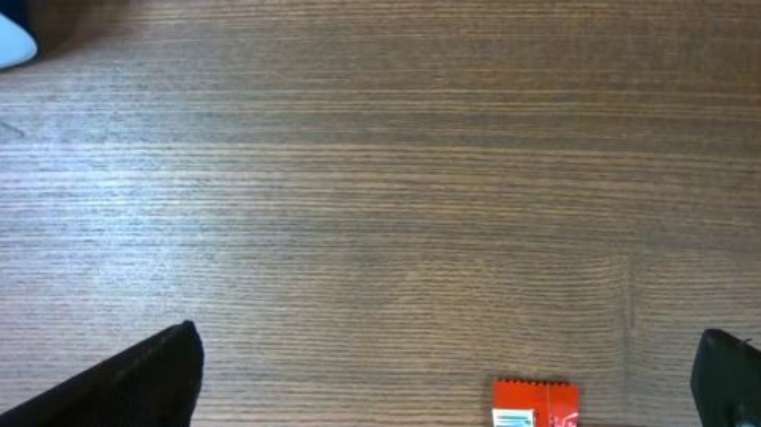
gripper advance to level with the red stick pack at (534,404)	0.075 meters.
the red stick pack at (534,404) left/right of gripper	Right.
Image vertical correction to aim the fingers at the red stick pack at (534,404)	Down.
